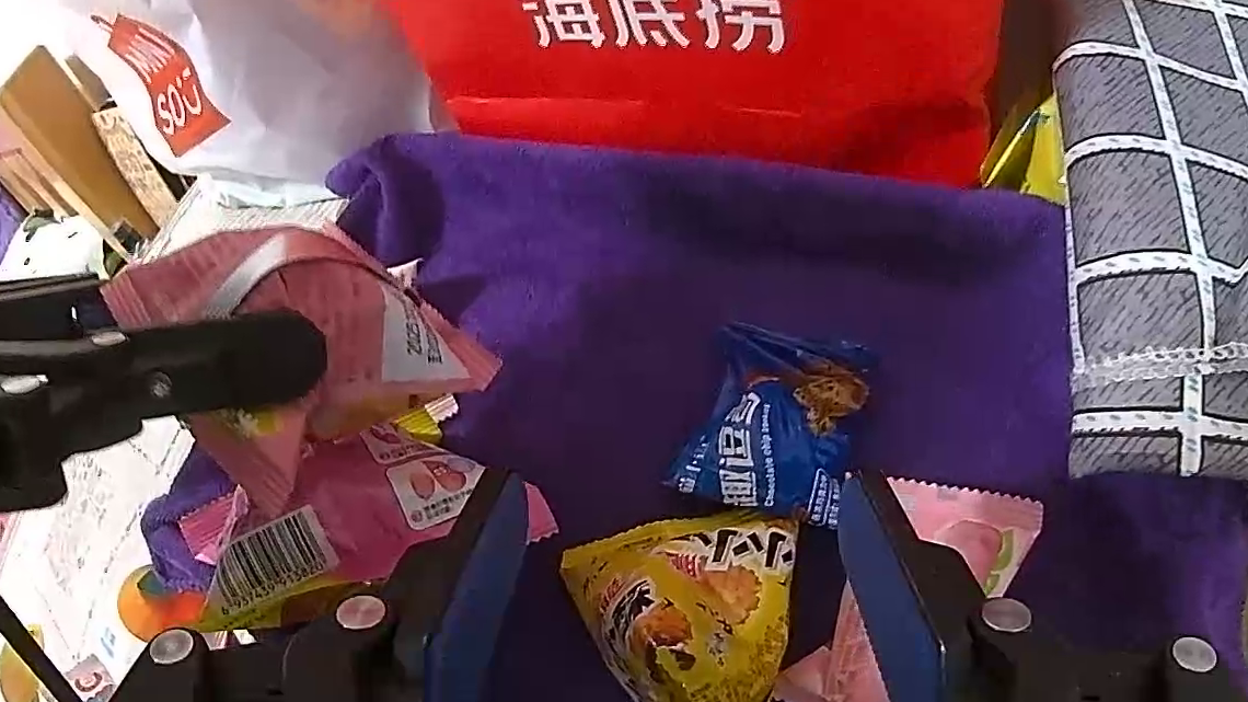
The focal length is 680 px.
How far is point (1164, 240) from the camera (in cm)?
14.8
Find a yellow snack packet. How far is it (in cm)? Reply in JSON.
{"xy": [704, 639], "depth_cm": 12.9}
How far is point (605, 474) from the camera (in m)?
0.212
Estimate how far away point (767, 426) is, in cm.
18.8
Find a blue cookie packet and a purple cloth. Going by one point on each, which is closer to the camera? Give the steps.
Blue cookie packet: pixel (775, 425), depth ≈ 18.8 cm
Purple cloth: pixel (726, 266), depth ≈ 24.5 cm
Comparison: 18.8 < 24.5
Closer to the camera: blue cookie packet
